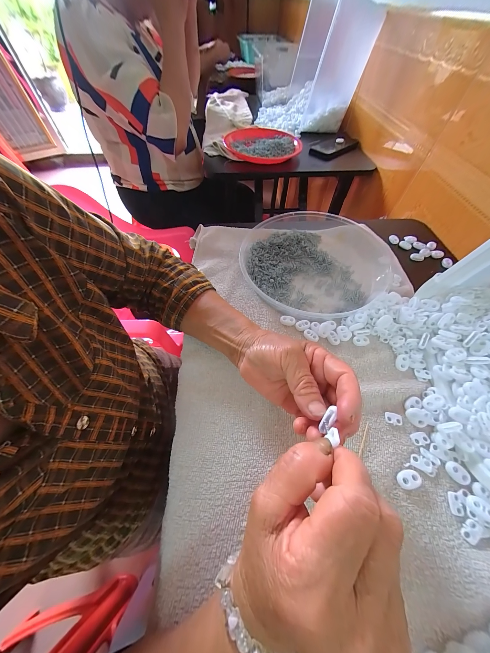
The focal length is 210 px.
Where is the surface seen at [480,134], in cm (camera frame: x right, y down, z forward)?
(41.5, -33.7, 37.6)

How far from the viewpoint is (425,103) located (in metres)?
0.602

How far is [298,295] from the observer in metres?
0.346

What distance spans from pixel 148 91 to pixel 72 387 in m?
0.790

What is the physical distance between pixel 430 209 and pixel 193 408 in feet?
2.086

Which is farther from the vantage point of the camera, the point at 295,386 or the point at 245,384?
the point at 245,384

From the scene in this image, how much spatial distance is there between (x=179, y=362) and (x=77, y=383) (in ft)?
0.969

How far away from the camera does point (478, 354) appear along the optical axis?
0.253 m

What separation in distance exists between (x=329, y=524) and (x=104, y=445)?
8.69 inches

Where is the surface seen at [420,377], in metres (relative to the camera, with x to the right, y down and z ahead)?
(0.224, 0.065, 0.272)

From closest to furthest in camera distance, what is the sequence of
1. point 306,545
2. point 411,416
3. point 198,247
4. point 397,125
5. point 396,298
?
point 306,545
point 411,416
point 396,298
point 198,247
point 397,125

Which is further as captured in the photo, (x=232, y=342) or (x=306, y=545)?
(x=232, y=342)

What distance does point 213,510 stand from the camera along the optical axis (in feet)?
0.666

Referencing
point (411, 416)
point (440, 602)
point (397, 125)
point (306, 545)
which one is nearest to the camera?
point (306, 545)

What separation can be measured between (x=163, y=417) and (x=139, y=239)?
0.892 ft

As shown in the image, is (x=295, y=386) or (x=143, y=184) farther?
(x=143, y=184)

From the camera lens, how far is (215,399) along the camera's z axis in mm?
260

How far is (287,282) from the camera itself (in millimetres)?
357

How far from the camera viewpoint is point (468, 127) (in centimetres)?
39.4

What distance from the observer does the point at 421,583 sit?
17.8 cm

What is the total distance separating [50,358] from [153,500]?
30.8 cm

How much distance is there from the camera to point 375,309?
1.036 ft

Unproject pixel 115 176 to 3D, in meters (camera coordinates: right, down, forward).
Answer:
(-0.480, -0.555, 0.793)
